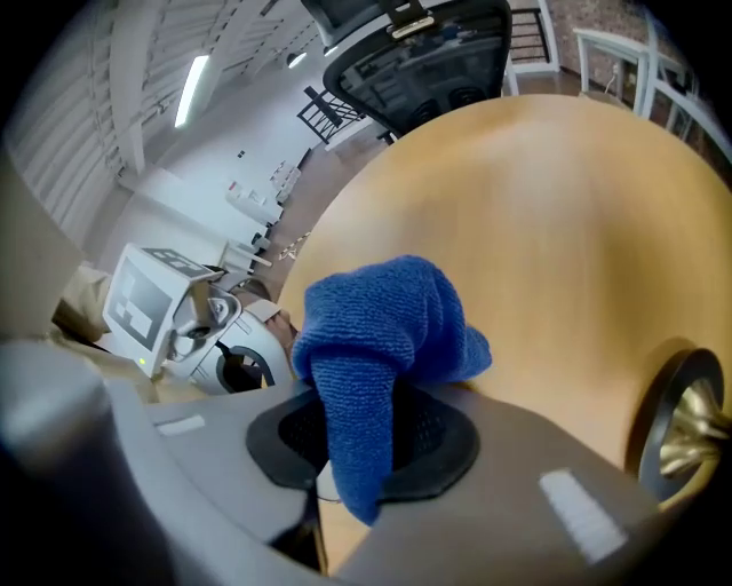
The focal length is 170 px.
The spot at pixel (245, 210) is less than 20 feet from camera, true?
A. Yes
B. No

A

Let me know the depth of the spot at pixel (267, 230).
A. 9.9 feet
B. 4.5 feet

A

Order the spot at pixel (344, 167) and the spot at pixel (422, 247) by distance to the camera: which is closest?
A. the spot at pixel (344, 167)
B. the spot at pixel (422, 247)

B

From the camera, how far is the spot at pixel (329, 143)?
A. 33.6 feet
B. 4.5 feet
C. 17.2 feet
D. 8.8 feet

D

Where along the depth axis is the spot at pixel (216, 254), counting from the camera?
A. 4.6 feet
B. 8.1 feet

B

